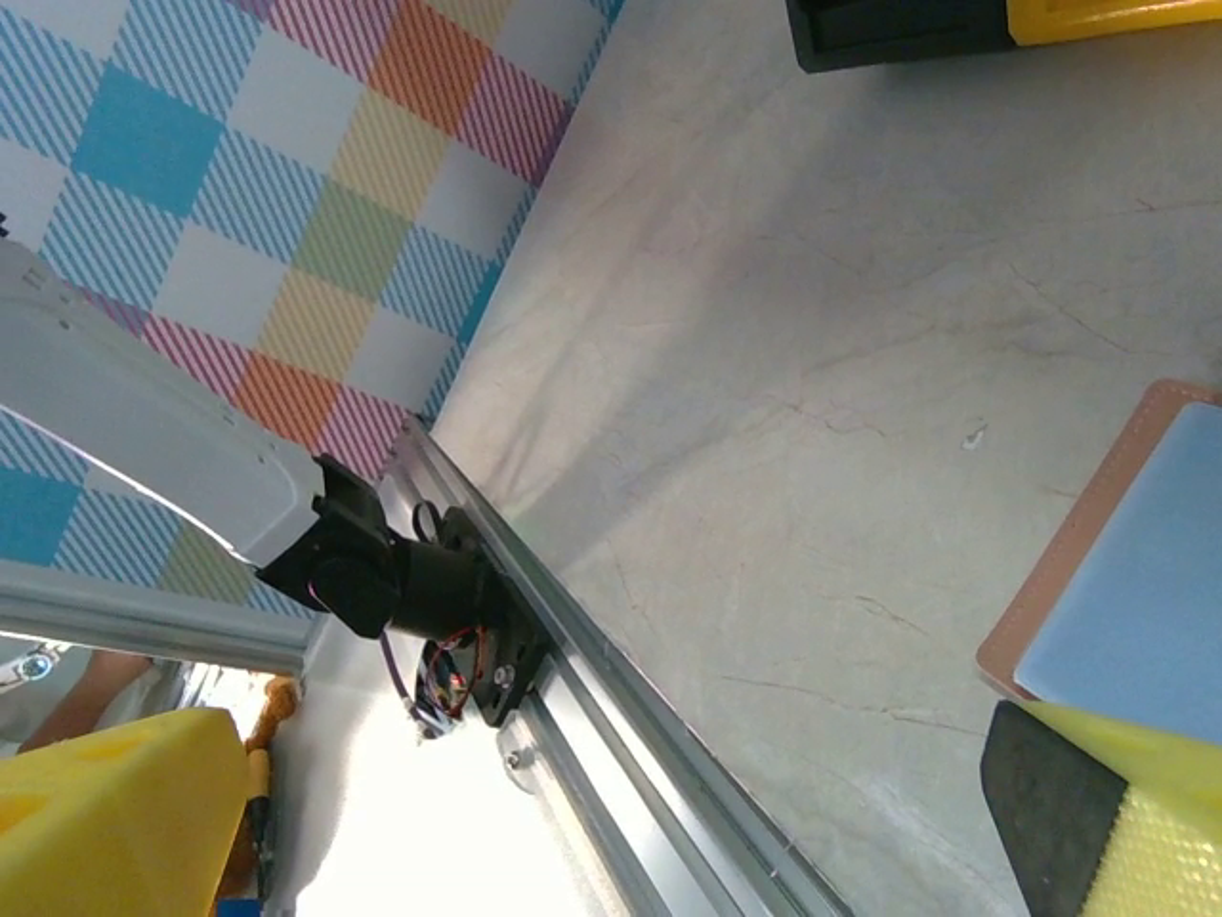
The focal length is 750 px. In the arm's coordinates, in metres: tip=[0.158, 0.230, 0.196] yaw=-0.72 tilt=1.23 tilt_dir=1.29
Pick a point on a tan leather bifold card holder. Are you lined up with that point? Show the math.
Tan leather bifold card holder: at (1003, 648)
Spot straight below the gripper: (1161, 840)
Error right in the image ≈ -0.024 m
Error up in the image ≈ 0.056 m
Image right, in the arm's axes = (cos(yaw), sin(yaw)) = (cos(-0.72), sin(-0.72)) = (0.752, -0.659)
Image up, in the arm's axes = (-sin(yaw), cos(yaw)) = (0.659, 0.752)
Move = error right · image right + error up · image up = -0.024 · (0.752, -0.659) + 0.056 · (0.659, 0.752) = (0.019, 0.058) m
Target = tip + move = (0.158, 0.230) + (0.019, 0.058) = (0.177, 0.288) m
Distance to move = √(0.019² + 0.058²) = 0.061 m
Lined up (within 0.02 m)? 0.061 ≥ 0.02, so no
